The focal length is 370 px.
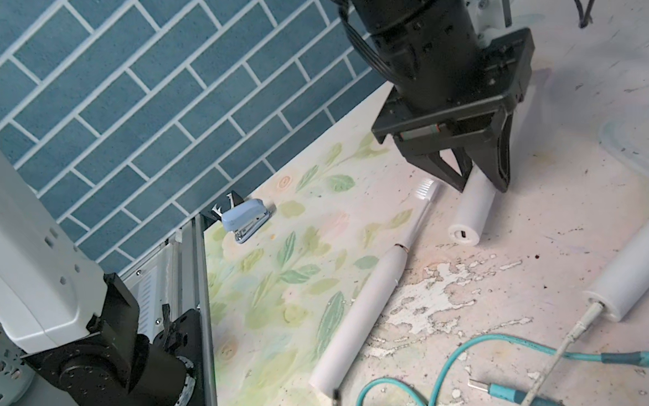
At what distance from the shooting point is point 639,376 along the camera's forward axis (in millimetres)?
198

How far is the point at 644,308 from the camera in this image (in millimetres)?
219

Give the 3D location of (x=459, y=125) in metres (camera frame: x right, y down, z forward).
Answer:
(0.091, -0.047, 0.258)

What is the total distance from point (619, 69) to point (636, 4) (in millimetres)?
94

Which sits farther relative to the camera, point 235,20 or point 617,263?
point 235,20

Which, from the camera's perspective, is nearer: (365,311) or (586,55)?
(365,311)

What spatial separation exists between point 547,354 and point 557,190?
0.13 meters

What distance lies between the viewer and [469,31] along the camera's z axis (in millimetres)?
242

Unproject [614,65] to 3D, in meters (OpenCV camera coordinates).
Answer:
(0.266, -0.115, 0.357)

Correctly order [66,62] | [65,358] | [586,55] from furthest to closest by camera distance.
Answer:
[66,62] > [586,55] > [65,358]

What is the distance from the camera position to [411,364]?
0.27 m

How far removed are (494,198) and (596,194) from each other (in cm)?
7.1

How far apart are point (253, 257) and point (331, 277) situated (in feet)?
0.46

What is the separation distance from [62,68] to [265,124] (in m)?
0.27

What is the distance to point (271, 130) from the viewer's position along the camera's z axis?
2.009ft

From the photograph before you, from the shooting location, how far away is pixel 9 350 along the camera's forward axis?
1.875ft

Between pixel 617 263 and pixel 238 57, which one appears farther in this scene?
pixel 238 57

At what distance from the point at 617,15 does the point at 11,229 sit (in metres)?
0.55

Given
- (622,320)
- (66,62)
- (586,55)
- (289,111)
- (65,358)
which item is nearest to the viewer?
(622,320)

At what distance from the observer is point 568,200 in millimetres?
293

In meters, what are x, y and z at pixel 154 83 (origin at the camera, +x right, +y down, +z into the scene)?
(-0.233, -0.148, 0.539)

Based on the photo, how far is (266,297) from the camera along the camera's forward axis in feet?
1.36

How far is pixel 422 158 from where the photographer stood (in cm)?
30.2
